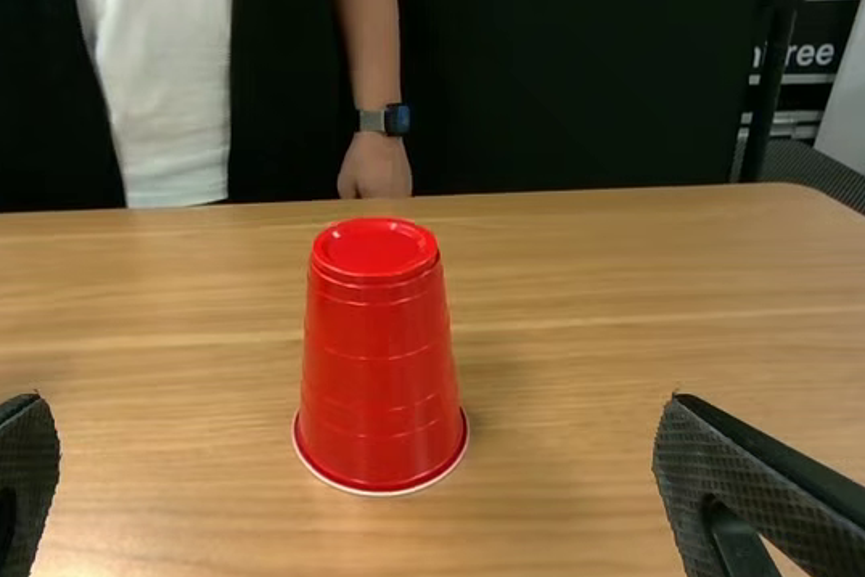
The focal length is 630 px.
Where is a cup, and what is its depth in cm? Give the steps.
Position in the image: (380, 428)
Endpoints: (380, 219), (380, 494)
Span in the image = 494 - 219 = 275 px
Real span ≈ 13.6 cm
Depth = focal length · real span / span in the image = 630 · 13.6 / 275 = 31.2 cm
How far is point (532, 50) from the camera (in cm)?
85.4
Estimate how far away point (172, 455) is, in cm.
33.5
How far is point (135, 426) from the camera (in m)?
0.356
